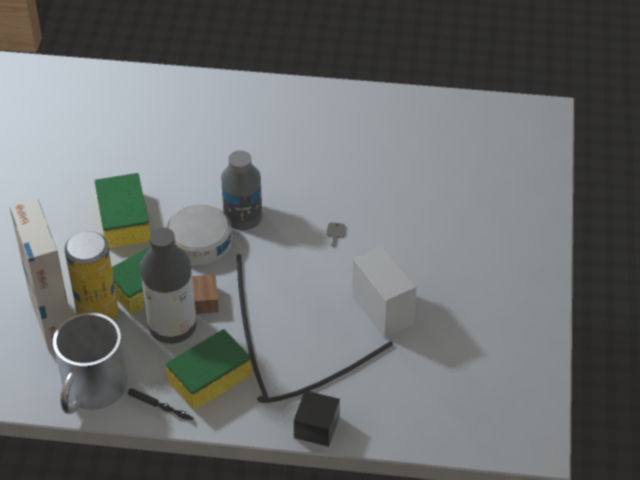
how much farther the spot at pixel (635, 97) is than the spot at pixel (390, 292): 1.31 meters
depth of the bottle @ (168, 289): 1.79 meters
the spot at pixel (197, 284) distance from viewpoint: 1.90 meters
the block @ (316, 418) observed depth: 1.74 meters
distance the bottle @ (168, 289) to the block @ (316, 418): 0.24 meters
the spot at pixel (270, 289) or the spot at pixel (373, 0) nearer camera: The spot at pixel (270, 289)
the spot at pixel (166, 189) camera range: 2.05 meters
